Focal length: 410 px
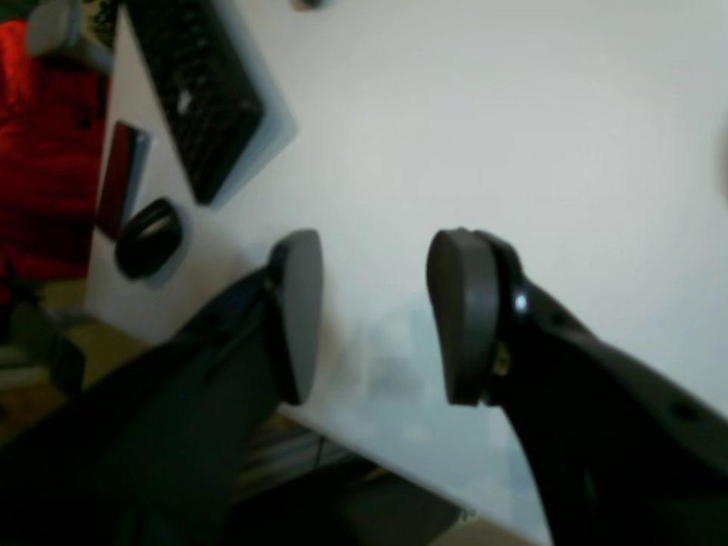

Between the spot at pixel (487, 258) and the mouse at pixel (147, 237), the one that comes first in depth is the spot at pixel (487, 258).
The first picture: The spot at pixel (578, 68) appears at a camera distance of 0.219 m.
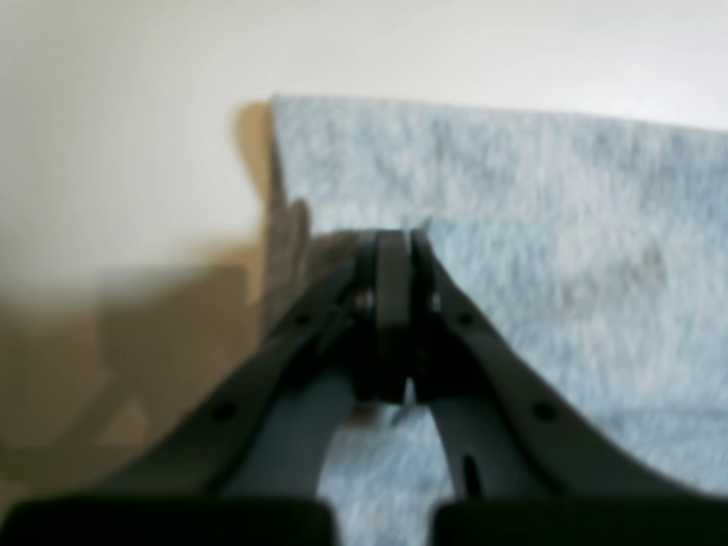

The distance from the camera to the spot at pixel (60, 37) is 0.118 m.
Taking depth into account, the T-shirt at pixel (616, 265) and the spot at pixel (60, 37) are 0.184 m apart.
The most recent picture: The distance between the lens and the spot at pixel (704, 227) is 0.139 m.
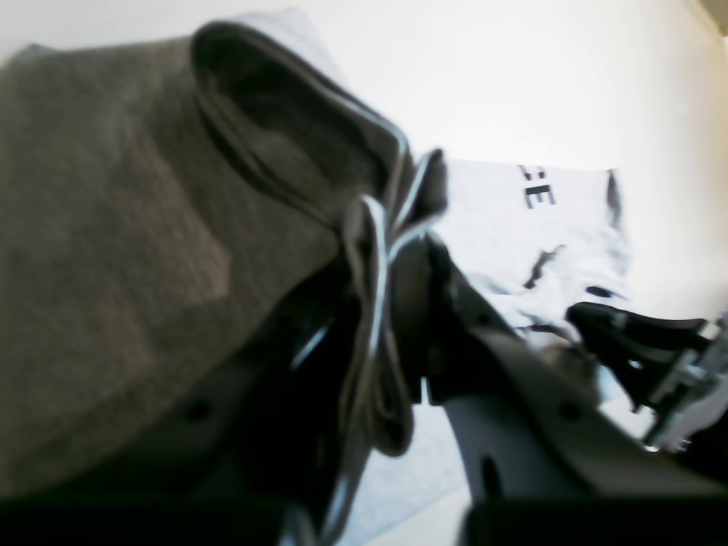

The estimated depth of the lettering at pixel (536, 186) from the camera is 0.351 m.
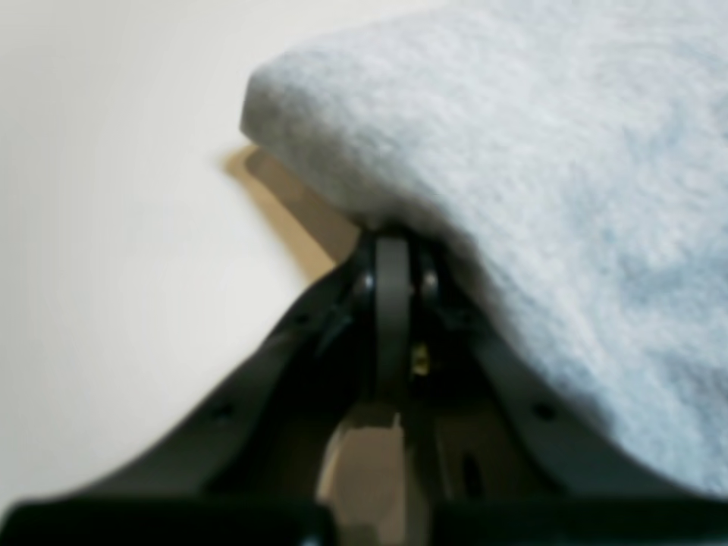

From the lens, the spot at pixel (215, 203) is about 0.148 m away.
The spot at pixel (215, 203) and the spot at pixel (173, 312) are 0.040 m apart.
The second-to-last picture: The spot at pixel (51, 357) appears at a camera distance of 0.138 m.
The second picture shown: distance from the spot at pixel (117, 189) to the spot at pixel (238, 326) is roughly 0.056 m
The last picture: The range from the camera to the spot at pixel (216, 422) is 0.063 m.
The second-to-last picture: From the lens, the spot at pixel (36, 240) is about 0.141 m away.
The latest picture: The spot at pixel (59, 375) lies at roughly 0.135 m from the camera.
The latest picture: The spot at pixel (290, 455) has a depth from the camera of 0.075 m.
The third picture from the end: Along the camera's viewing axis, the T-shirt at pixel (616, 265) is 0.138 m out.
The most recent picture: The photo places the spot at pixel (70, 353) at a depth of 0.137 m.
